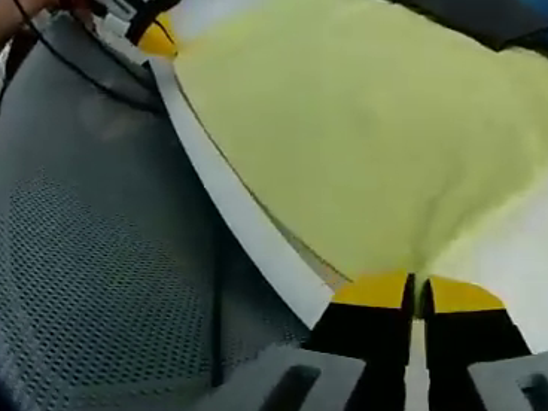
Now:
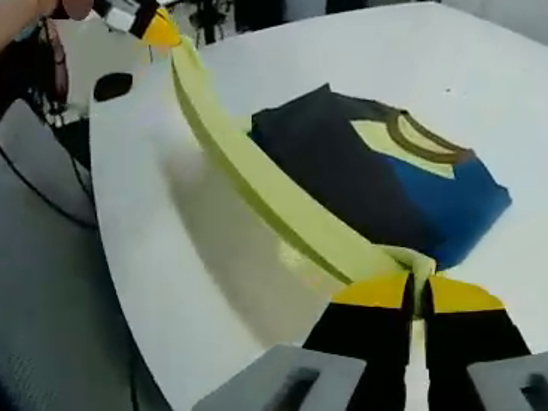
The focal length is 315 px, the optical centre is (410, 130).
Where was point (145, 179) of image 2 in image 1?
[217, 46]
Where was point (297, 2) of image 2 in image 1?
out of view
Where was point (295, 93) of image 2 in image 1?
out of view
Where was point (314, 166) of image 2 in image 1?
out of view
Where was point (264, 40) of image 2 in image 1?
out of view
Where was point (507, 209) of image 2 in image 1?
out of view
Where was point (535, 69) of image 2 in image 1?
out of view
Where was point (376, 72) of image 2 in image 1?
out of view
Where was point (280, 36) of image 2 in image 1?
out of view
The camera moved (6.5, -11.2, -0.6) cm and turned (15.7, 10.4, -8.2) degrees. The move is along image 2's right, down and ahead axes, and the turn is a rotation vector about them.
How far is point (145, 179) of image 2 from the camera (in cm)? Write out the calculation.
Same point in image 1: (217, 46)
Lens distortion: too large to triangulate
Depth: about 28.3 cm
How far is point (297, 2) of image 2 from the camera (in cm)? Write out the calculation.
Same point in image 1: out of view, so can't triangulate
Depth: about 226.1 cm
